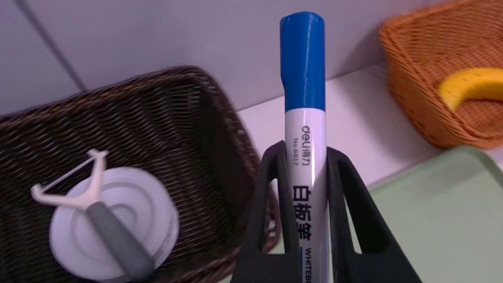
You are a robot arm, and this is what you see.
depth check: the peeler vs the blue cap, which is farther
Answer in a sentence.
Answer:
I think the peeler.
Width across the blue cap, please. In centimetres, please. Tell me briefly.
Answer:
Probably around 1.6 centimetres.
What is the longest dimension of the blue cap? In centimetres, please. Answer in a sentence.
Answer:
It comes to about 3.5 centimetres.
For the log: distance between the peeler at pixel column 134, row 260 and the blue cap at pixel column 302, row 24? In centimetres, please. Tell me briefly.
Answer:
About 23.9 centimetres, straight-line.
